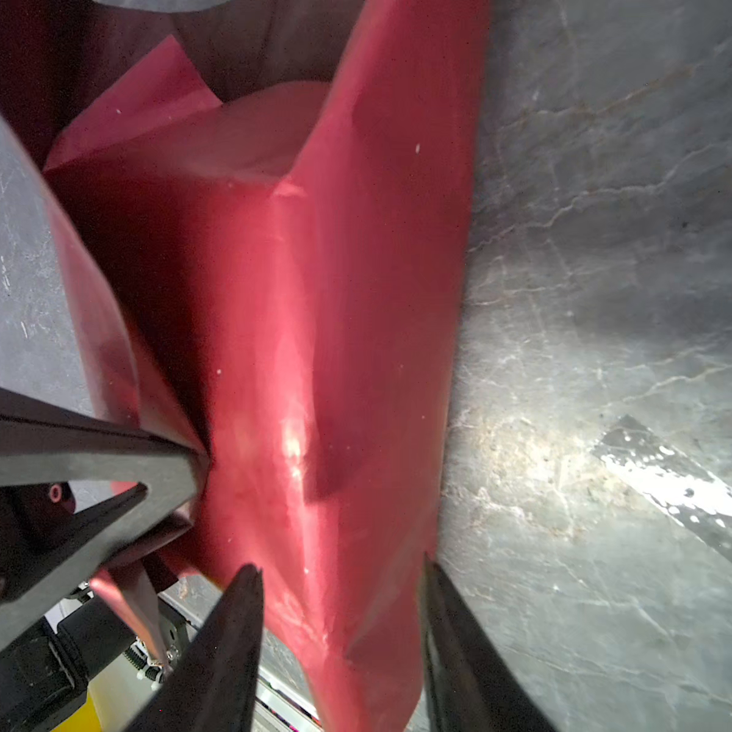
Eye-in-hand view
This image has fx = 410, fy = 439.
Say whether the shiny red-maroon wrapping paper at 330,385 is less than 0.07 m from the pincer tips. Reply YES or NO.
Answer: YES.
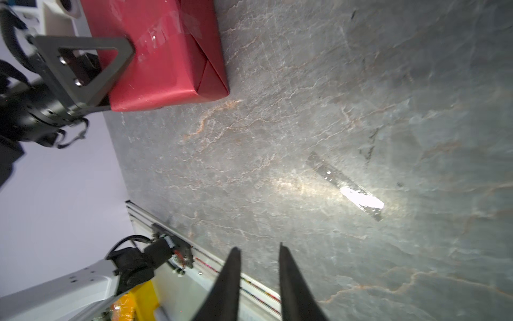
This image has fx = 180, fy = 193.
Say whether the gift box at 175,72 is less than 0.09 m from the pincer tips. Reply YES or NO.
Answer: NO.
